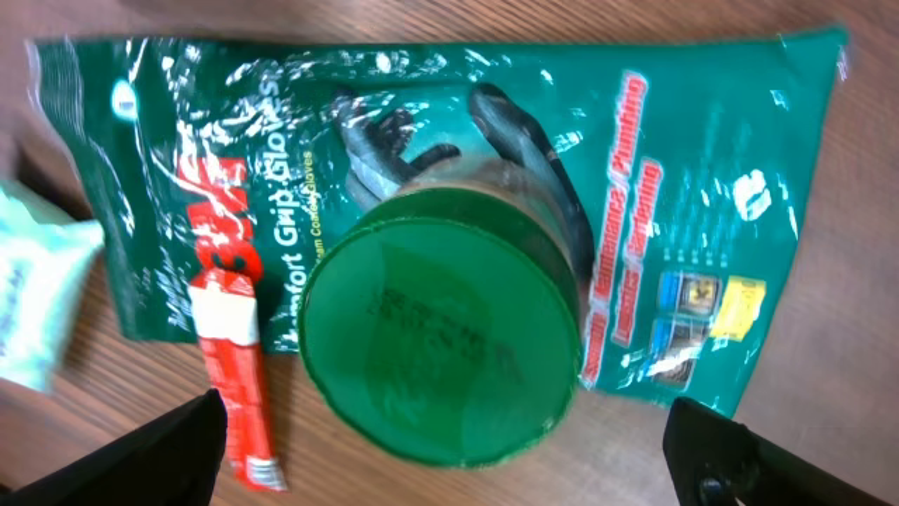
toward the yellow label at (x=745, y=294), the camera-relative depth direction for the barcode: closer
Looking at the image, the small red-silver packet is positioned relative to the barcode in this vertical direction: up.
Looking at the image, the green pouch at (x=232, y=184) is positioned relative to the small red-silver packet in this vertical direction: up.
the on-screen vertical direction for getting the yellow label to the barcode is down
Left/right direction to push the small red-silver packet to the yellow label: right.
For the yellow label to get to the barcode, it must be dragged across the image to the left.
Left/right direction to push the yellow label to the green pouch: left.
